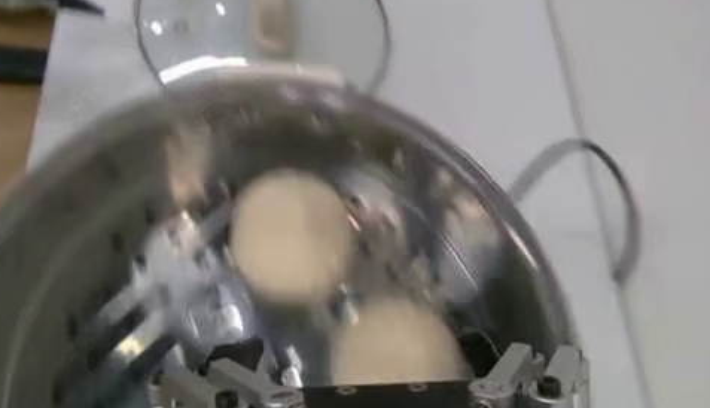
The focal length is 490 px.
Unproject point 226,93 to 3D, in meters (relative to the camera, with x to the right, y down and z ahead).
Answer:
(-0.072, -0.061, 0.274)

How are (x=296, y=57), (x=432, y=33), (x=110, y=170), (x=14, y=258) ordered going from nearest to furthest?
(x=14, y=258) < (x=110, y=170) < (x=296, y=57) < (x=432, y=33)

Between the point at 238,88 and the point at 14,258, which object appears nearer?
the point at 14,258

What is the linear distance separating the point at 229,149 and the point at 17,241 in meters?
0.12

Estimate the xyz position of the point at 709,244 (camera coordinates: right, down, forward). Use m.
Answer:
(0.312, 0.036, 0.437)

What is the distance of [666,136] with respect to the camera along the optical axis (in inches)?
19.31

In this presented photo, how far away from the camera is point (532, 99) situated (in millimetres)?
610

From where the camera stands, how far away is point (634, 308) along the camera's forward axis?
518mm

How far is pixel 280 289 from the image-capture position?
0.887ft

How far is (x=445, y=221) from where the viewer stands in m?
0.30

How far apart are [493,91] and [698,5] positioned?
0.680 ft

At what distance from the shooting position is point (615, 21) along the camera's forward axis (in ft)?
1.84

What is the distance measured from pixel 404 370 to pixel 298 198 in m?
0.11

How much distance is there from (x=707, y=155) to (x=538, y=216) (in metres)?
0.16

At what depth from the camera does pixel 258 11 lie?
518mm

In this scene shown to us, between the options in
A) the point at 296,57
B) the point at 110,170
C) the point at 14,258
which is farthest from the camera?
the point at 296,57

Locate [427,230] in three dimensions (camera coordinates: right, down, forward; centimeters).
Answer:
(4.5, 1.6, 30.5)

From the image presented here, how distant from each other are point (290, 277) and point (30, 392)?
0.488ft

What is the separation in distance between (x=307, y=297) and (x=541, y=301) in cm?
12.7

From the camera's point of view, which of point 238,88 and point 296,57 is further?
point 296,57

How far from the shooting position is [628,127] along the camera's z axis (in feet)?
1.76

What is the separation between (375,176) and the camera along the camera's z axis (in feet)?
1.03

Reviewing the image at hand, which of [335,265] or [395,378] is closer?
[395,378]
